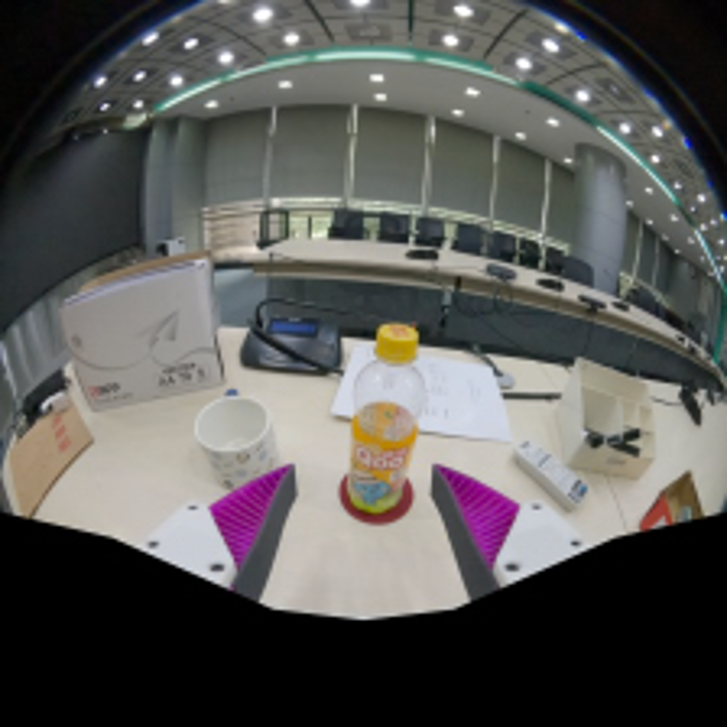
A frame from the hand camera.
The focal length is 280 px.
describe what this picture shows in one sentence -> A gripper with magenta-lined fingers faces a yellow-capped drink bottle on a pale table, with a mug, boxes and papers around it in a large conference room.
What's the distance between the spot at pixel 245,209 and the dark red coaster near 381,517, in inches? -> 207.5 in
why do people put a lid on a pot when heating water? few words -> To heat it faster
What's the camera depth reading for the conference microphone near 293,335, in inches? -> 22.0 in
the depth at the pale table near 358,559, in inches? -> 9.5 in
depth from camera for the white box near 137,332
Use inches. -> 13.4 in
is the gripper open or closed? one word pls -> Open
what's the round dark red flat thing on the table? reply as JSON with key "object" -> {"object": "coaster"}
